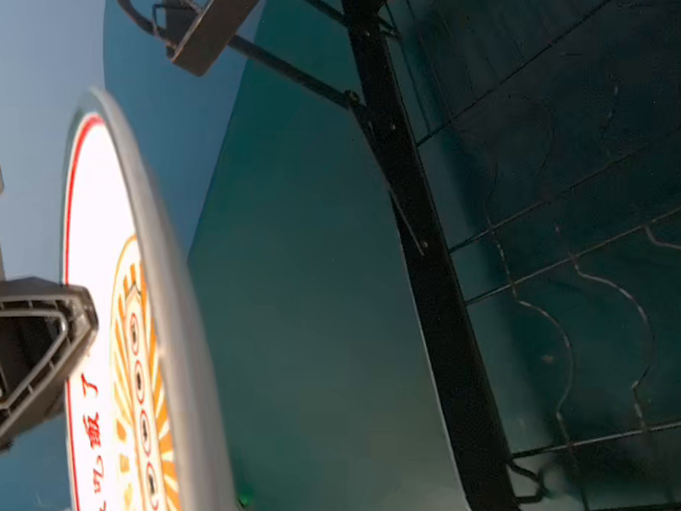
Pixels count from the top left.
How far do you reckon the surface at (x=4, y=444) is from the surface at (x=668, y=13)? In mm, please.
404 mm
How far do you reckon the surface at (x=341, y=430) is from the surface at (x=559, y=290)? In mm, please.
198 mm
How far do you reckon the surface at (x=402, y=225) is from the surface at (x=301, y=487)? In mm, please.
252 mm
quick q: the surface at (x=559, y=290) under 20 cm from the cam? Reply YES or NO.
NO
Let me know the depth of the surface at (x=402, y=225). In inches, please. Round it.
14 in
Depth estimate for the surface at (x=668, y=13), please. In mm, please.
337 mm
